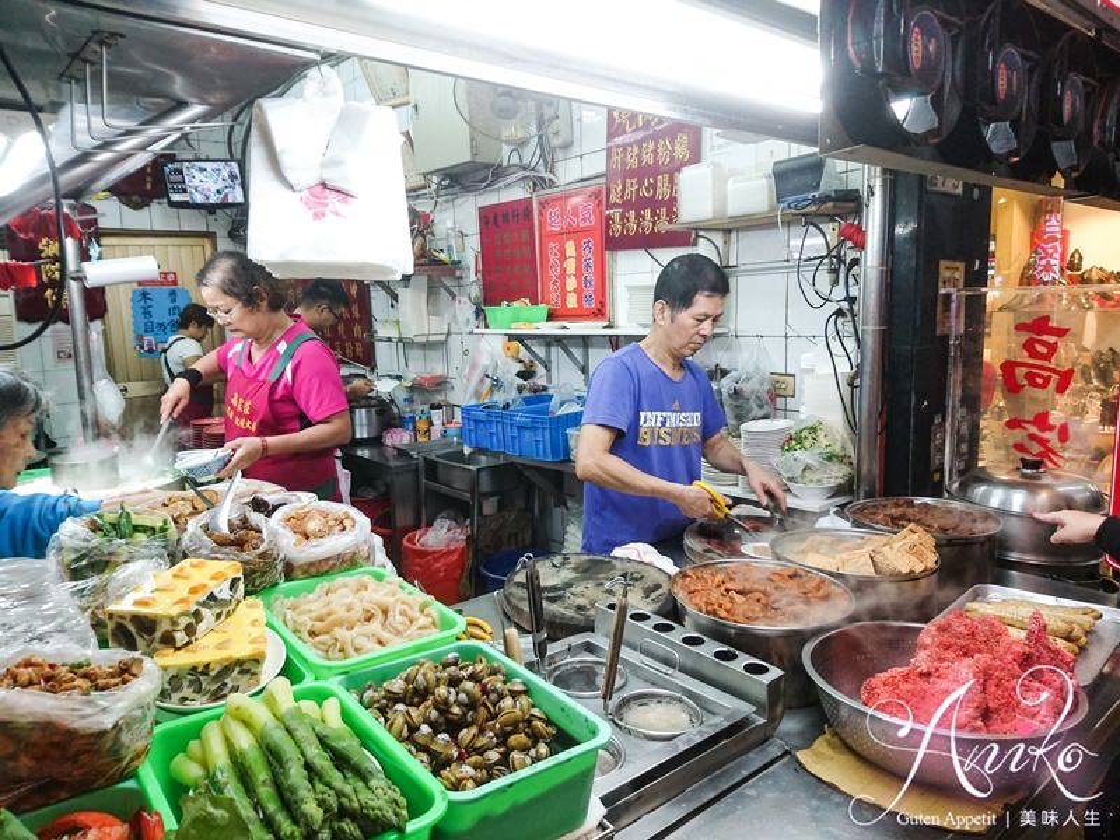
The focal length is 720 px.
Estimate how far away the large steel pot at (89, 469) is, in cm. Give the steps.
Opposite edges: (50, 466), (118, 466)
True size ≈ 22.6 cm
Size in the image = 118 − 50 = 68 px
Distance from the camera = focal length × true size / size in the image = 720 × 22.6 / 68 = 239.3 cm
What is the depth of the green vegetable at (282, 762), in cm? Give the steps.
Opposite edges: (234, 695), (321, 828)
True size ≈ 21.6 cm
Size in the image = √((321 − 234)² + (828 − 695)²) = 159 px
Distance from the camera = focal length × true size / size in the image = 720 × 21.6 / 159 = 97.8 cm
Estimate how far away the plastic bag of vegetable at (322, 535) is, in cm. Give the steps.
Opposite edges: (273, 526), (371, 526)
True size ≈ 25.8 cm
Size in the image = 371 − 273 = 98 px
Distance from the camera = focal length × true size / size in the image = 720 × 25.8 / 98 = 189.6 cm
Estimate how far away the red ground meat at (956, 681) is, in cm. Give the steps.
Opposite edges: (861, 684), (1080, 692)
True size ≈ 40.7 cm
Size in the image = √((1080 − 861)² + (692 − 684)²) = 219 px
Distance from the camera = focal length × true size / size in the image = 720 × 40.7 / 219 = 133.8 cm
